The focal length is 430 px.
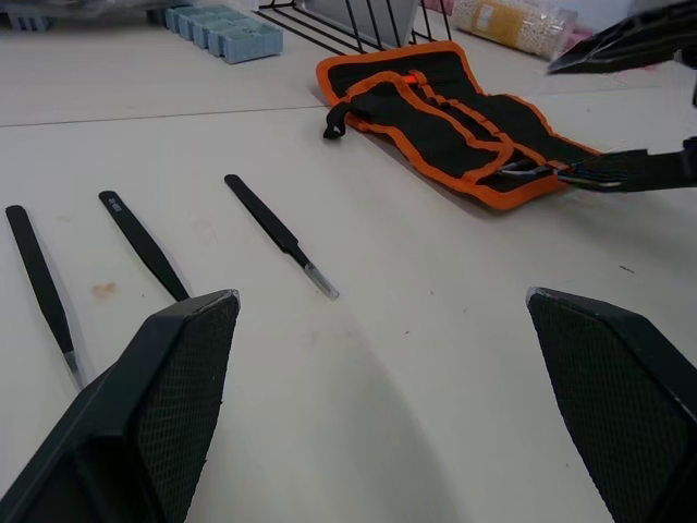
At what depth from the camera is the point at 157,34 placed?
17.07 inches

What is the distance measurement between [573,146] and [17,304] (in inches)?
13.92

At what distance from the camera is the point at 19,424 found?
0.135 m

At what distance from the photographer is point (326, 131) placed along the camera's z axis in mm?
302

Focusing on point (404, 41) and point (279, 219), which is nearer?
point (279, 219)

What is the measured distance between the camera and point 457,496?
0.136 meters

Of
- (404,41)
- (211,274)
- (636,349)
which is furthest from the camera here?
(404,41)

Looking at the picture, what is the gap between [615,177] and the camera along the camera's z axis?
0.248 meters

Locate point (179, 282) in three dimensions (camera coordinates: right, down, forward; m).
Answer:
(-0.072, 0.010, 0.185)

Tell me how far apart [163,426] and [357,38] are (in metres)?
0.492

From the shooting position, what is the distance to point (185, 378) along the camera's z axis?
7.2 cm

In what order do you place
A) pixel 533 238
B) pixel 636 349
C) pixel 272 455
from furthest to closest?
1. pixel 533 238
2. pixel 272 455
3. pixel 636 349

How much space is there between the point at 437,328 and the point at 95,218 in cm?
17.4

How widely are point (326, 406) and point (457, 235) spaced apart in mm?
130

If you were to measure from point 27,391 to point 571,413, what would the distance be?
0.536 feet

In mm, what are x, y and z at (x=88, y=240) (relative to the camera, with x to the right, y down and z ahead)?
(-121, -9, 201)

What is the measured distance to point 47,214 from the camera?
0.210 m

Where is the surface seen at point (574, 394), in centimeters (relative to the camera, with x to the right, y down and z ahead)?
(4.5, 2.6, 8.3)

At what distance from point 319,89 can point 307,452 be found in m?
0.314

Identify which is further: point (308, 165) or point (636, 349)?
point (308, 165)

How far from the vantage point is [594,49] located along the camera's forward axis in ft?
0.694

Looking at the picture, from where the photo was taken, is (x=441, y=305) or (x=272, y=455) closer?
(x=272, y=455)

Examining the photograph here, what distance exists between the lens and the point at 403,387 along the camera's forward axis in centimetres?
16.4
